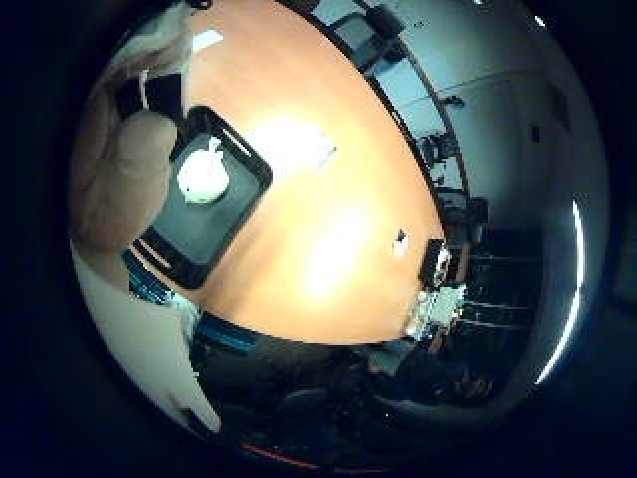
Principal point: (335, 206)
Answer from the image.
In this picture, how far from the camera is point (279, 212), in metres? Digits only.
0.48
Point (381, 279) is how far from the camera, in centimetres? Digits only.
80
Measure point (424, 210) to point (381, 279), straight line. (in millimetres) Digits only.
781
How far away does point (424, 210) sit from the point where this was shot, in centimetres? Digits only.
122
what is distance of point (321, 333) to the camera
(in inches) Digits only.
21
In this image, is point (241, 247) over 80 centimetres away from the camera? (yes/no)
No
